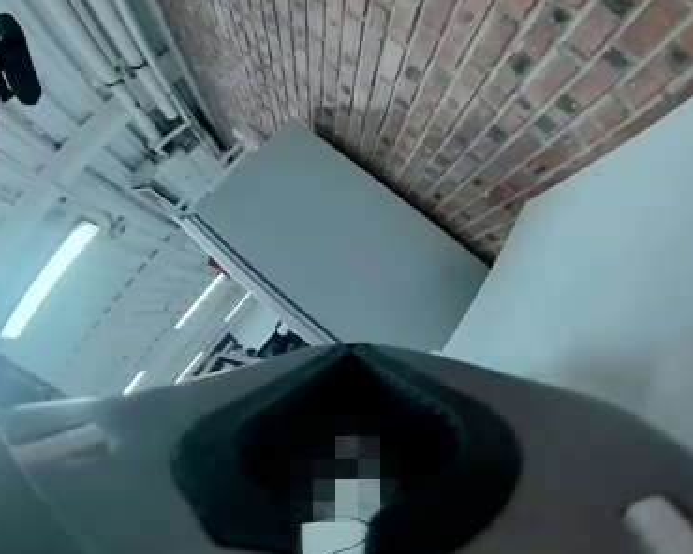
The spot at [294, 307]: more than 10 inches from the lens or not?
yes
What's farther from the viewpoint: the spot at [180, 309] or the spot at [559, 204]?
The spot at [180, 309] is deeper.
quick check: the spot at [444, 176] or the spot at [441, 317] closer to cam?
It looks like the spot at [444, 176] is nearer.
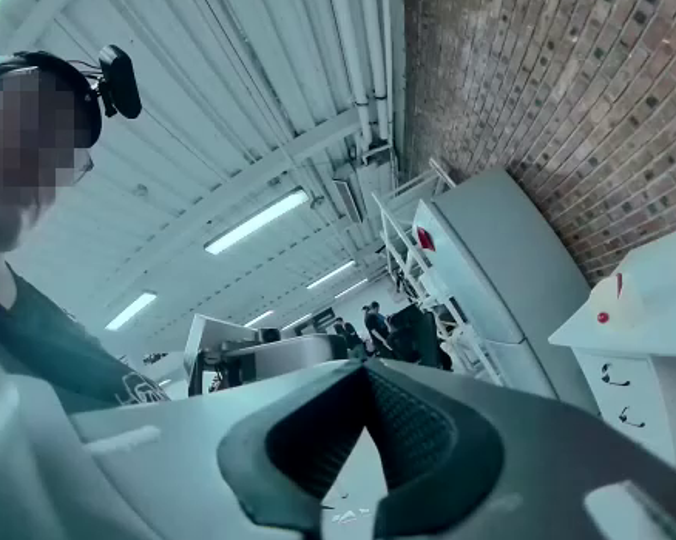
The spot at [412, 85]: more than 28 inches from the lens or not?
yes
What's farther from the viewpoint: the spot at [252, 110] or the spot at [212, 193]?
The spot at [212, 193] is deeper.
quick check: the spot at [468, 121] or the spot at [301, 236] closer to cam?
It looks like the spot at [468, 121] is nearer.
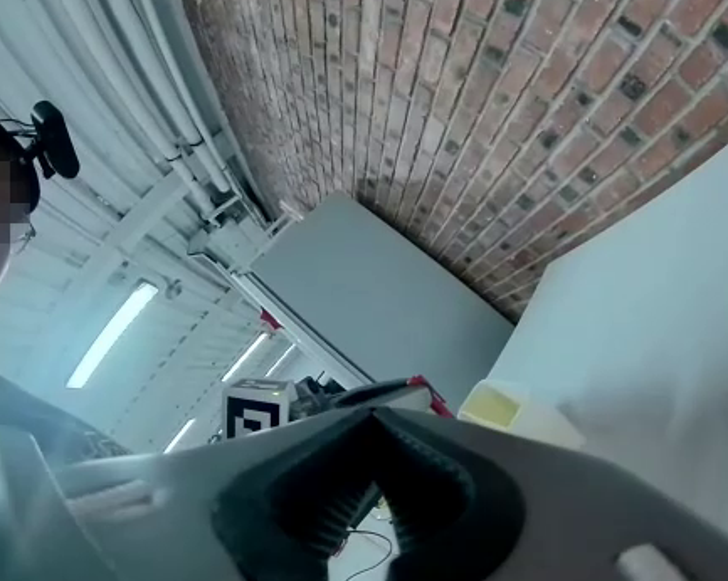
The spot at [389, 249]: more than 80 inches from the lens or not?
no
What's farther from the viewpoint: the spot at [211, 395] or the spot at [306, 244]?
The spot at [211, 395] is deeper.
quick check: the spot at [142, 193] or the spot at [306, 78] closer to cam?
It looks like the spot at [306, 78] is nearer.
